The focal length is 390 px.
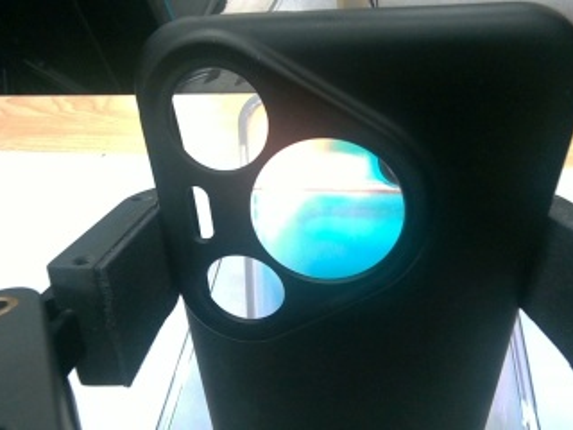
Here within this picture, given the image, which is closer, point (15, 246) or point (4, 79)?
point (15, 246)

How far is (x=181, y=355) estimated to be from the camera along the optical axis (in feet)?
0.654

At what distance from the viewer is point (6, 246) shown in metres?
0.271

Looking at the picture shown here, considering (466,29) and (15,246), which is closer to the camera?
(466,29)

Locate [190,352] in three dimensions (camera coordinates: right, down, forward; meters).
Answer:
(-0.048, 0.069, 0.199)

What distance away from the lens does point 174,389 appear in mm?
189

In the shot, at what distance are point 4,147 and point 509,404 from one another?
17.49 inches

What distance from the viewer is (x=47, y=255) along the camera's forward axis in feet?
0.849

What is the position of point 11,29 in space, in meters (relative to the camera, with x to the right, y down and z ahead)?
(-0.840, -0.569, 1.241)

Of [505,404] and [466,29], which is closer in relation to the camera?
[466,29]

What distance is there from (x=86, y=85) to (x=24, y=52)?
0.628ft

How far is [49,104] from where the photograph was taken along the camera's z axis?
0.416m

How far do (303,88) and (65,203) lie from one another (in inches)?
10.68

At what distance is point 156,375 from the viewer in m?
0.196

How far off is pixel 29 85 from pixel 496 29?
159.5cm

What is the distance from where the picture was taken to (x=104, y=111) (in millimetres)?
388

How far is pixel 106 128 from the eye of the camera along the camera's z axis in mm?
370

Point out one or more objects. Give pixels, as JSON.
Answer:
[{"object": "black phone case", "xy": [380, 296]}]
